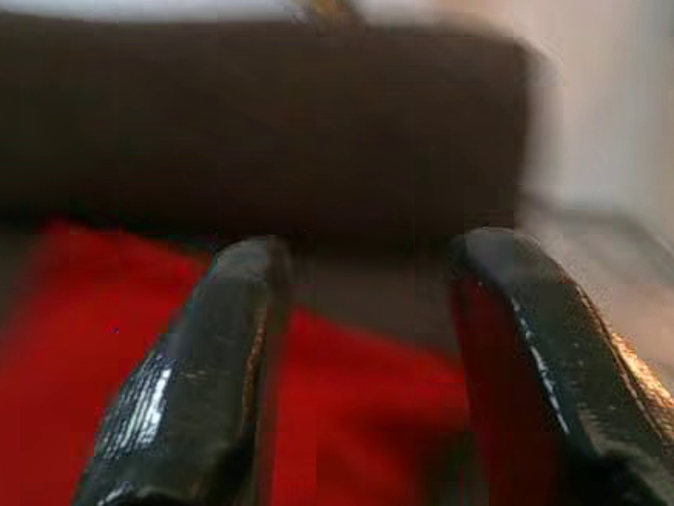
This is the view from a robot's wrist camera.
Report the depth value at pixel (215,296). [inches]
2.9
Checking: how far is pixel (218,360) from pixel (199,391)? [inches]
0.2
What's the 3D distance pixel (659,403) to pixel (162,352)? [inches]
2.0
How far off is pixel (230,296) from whoever took this picture? [inches]
2.9
